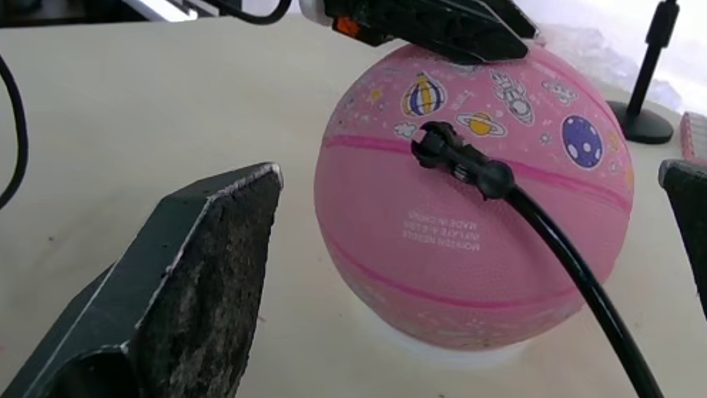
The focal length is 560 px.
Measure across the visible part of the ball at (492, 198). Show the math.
Actual span ≈ 15.9 cm
Opposite edges: (315, 198), (632, 198)
Span in the image = 632 - 315 = 317 px
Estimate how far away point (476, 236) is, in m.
0.244
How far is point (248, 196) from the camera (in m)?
0.086
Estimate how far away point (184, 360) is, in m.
0.064
